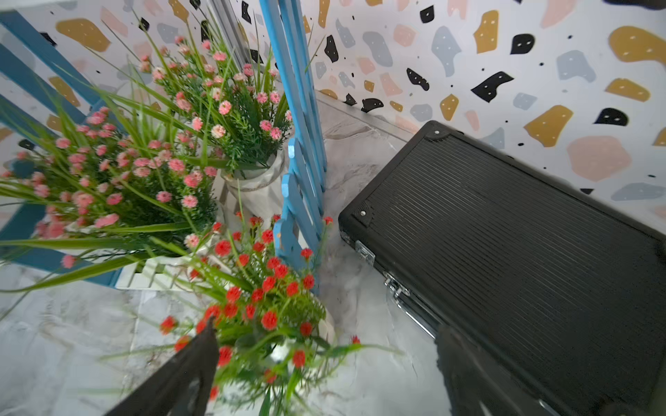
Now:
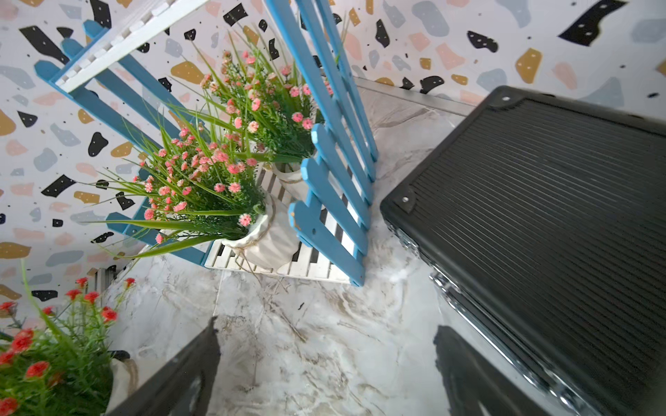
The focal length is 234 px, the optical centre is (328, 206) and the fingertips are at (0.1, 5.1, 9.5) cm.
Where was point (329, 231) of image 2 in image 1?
[300, 246]
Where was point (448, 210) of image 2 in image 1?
[399, 224]
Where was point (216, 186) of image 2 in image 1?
[159, 195]
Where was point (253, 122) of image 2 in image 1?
[218, 126]
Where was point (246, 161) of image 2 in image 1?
[204, 170]
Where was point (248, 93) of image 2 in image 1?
[210, 91]
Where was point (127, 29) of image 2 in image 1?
out of view
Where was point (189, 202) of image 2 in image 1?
[118, 214]
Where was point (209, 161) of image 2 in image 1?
[150, 164]
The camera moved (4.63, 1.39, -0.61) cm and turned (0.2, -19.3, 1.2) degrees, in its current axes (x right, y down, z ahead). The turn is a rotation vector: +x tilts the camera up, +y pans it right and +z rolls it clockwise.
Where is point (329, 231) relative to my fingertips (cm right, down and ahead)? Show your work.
In image 1: (300, 246)
Lens distortion: small
With the camera's turn undone = (300, 246) rotated by (-0.2, 19.3, -1.2) degrees = (381, 247)
Disparity in x = 381 - 329 = 52 px
Pixels from centre = 381 - 328 = 53 px
Depth = (focal length * move right - pixels from centre * move ahead) / disparity = (234 * 4.63 - 53 * (-0.61)) / 52 = (1083.42 - (-32.33)) / 52 = 1115.75 / 52 = 21.5 cm
Right of the camera: about 0.1 cm
Down from the camera: about 2.1 cm
From the fingertips = (right, down, depth) - fingertips = (0.1, 2.1, 21.5) - (0.1, 5.1, 9.5) = (0.0, -3.0, 12.0) cm
Would the fingertips close on that exact spot? no
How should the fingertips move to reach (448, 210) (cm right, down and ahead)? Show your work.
In image 1: (399, 224)
Lens distortion: small
With the camera's turn undone = (399, 224) rotated by (-0.2, 19.3, -1.2) degrees = (500, 226)
Disparity in x = 500 - 448 = 52 px
Pixels from centre = 500 - 328 = 172 px
Depth = (focal length * move right - pixels from centre * move ahead) / disparity = (234 * 4.63 - 172 * (-0.61)) / 52 = (1083.42 - (-104.92)) / 52 = 1188.34 / 52 = 22.9 cm
Right of the camera = (x - centre x) * depth / focal length = (448 - 328) * 22.9 / 234 = 11.7 cm
Down from the camera = (y - centre y) * depth / focal length = (210 - 206) * 22.9 / 234 = 0.4 cm
From the fingertips = (right, down, depth) - fingertips = (11.7, 0.4, 22.9) - (0.1, 5.1, 9.5) = (11.6, -4.7, 13.4) cm
Would the fingertips close on that exact spot? no
